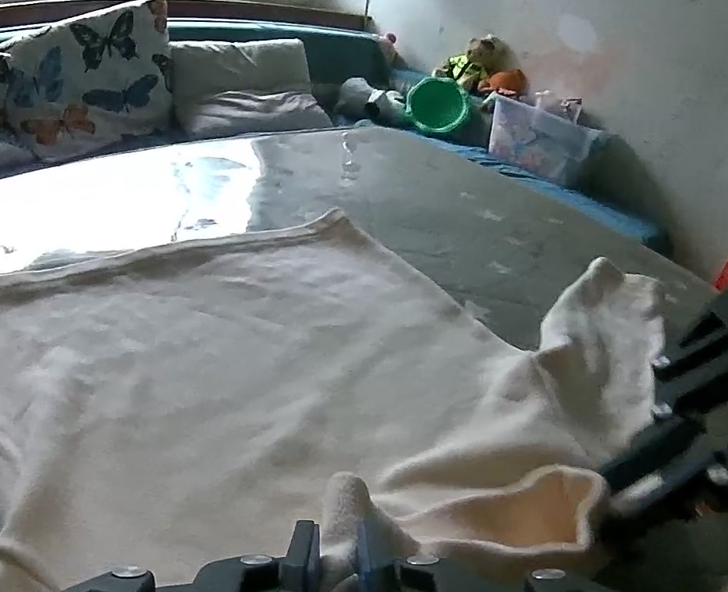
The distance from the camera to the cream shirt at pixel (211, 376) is twenty-seven centimetres.
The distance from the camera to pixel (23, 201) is forty-two centimetres.
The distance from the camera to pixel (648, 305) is forty-three centimetres.
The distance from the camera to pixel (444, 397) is twenty-nine centimetres.
